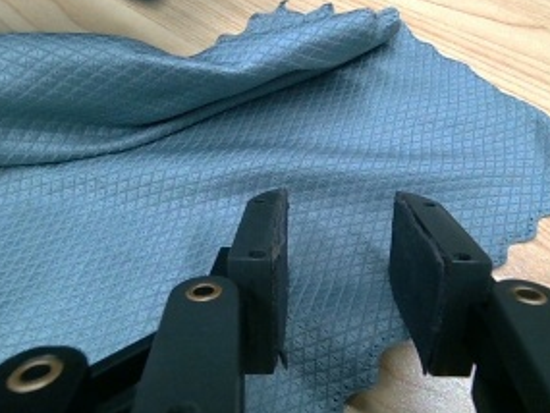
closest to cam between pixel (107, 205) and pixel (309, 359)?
pixel (309, 359)
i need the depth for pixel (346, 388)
95 millimetres
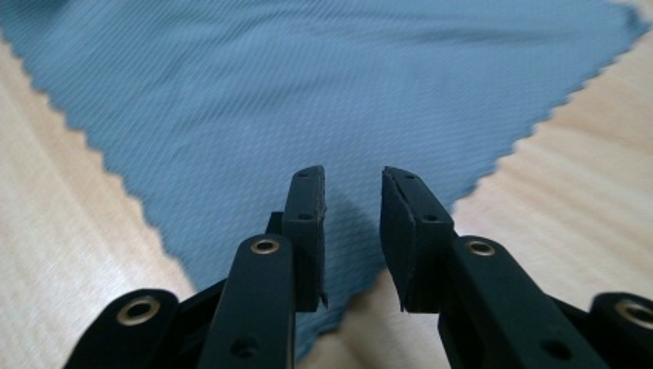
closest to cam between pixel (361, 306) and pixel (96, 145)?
pixel (361, 306)
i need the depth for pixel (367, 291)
106 millimetres
